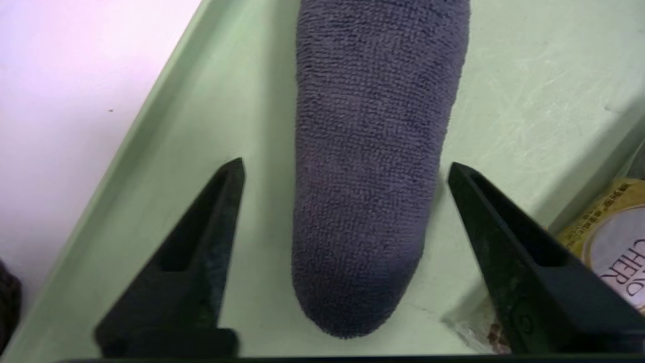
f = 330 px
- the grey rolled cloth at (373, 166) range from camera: 9.1 cm
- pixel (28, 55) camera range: 13.9 cm
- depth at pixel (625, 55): 12.6 cm
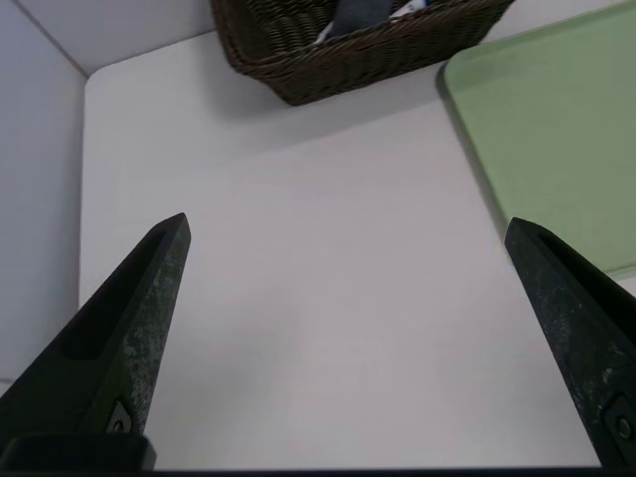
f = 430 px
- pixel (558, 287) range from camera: 9.8 cm
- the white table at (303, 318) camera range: 38.4 cm
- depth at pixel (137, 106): 52.6 cm
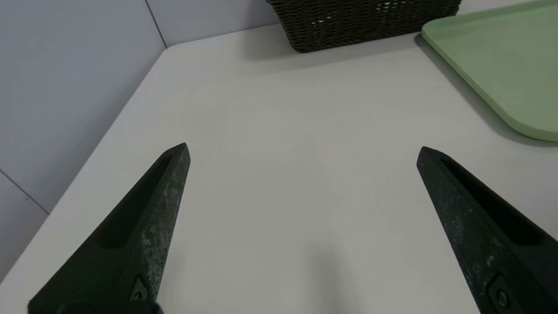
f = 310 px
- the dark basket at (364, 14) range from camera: 40.9 cm
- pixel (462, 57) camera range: 35.6 cm
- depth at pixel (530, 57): 33.0 cm
